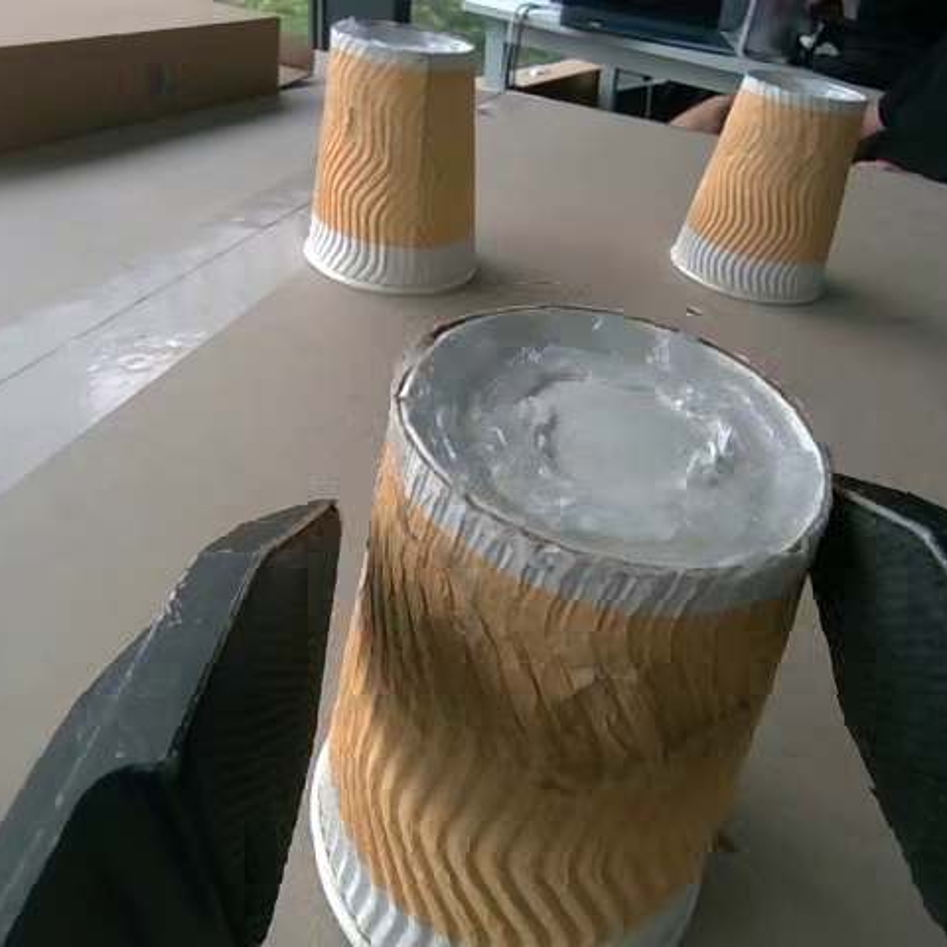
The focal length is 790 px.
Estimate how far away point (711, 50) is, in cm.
117.3
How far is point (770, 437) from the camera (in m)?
0.091
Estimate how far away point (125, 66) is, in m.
0.392
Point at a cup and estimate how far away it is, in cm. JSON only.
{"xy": [577, 654], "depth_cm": 7.5}
